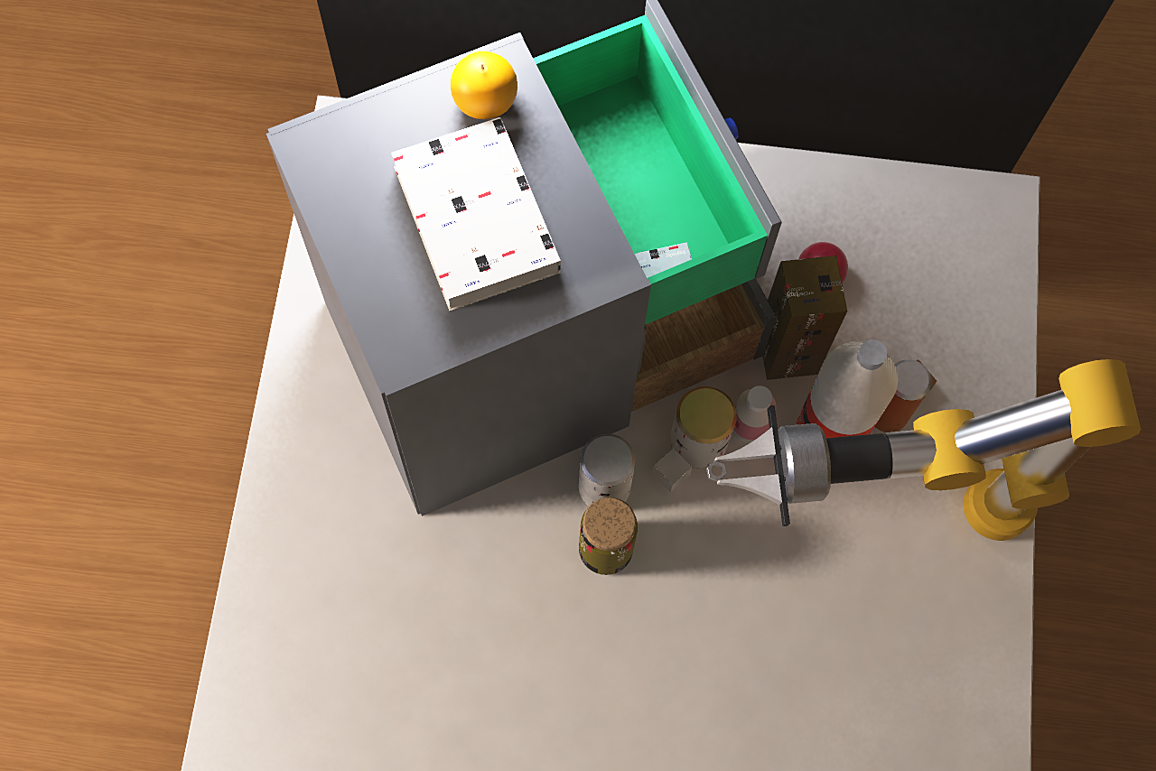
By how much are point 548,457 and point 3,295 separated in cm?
126.2

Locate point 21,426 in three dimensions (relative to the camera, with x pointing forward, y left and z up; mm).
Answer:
(2610, 953, -70)

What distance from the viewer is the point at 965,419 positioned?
1.645 meters

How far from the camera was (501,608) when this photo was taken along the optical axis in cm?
188.4

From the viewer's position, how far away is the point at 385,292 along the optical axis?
1537 mm

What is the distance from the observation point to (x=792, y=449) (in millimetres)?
1613

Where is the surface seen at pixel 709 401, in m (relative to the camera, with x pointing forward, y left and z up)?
(1.866, -0.161, -0.019)

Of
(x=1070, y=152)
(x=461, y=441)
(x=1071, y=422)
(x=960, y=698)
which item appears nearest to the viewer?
(x=1071, y=422)

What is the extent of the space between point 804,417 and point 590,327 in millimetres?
405

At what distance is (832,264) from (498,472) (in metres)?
0.482

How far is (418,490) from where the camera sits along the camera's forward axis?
1822 mm

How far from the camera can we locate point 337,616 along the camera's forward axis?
1.878 metres

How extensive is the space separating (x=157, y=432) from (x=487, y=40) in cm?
94.3

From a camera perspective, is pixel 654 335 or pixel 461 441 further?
pixel 654 335

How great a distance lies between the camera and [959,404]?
198.8 centimetres

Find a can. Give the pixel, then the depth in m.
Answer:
[606,469], 1.821 m

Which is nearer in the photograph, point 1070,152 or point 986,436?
point 986,436

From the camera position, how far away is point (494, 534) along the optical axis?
1.917 metres
